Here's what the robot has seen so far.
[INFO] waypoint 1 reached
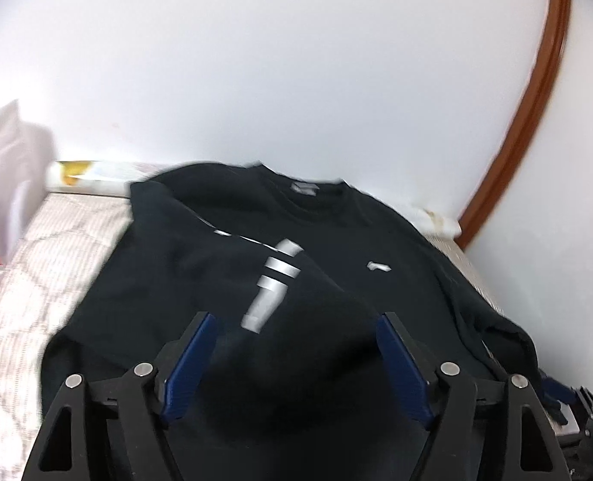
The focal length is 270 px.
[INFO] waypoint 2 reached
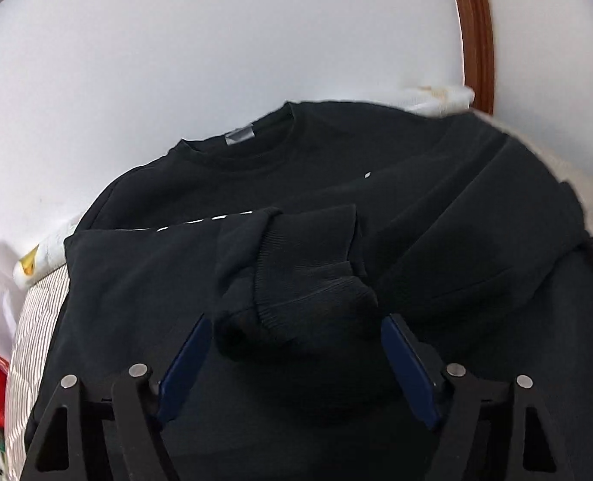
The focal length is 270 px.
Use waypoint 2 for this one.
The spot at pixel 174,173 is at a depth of 11.3 in.
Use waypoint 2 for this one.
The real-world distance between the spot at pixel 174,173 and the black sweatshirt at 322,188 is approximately 7.1 in.
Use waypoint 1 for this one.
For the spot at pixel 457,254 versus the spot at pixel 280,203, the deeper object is the spot at pixel 457,254.
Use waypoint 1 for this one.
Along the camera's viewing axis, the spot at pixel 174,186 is 13.8 in out.
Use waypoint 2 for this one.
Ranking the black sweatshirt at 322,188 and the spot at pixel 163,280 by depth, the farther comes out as the black sweatshirt at 322,188.
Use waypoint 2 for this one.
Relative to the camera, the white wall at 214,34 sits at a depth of 9.9 in.
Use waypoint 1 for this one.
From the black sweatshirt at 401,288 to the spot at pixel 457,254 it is 13.2 in.
